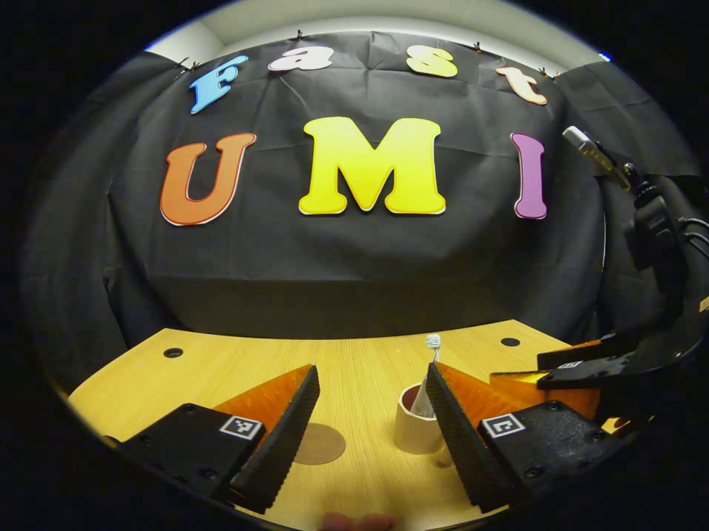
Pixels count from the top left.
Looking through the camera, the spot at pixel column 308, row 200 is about 51.4 centimeters away.
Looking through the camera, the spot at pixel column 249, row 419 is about 6.7 centimeters away.
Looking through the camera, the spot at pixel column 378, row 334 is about 53.5 centimeters away.
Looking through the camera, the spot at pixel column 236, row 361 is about 39.2 centimeters away.
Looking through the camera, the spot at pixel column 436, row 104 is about 49.2 centimeters away.
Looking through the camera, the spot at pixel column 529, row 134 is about 46.5 centimeters away.
